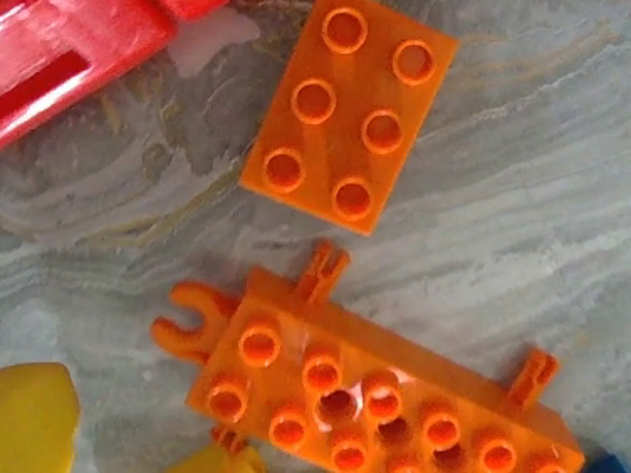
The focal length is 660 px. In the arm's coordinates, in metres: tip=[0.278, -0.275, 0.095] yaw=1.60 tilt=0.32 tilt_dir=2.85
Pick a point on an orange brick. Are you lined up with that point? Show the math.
Orange brick: at (366, 67)
Spot straight below the gripper: (364, 247)
Gap right in the picture ≈ -0.001 m
Gap up in the picture ≈ 0.046 m
Picture right, in the arm's axes = (cos(yaw), sin(yaw)) = (cos(1.60), sin(1.60)) = (-0.029, 1.000)
Picture up, in the arm's axes = (-sin(yaw), cos(yaw)) = (-1.000, -0.029)
Move = gap right · picture right + gap up · picture up = -0.001 · (-0.029, 1.000) + 0.046 · (-1.000, -0.029) = (-0.046, -0.002) m
Goal = tip + move = (0.278, -0.275) + (-0.046, -0.002) = (0.232, -0.277) m
Length of the move = √((-0.046)² + (-0.002)²) = 0.046 m
Lined up (within 0.02 m)? 0.046 ≥ 0.02, so no
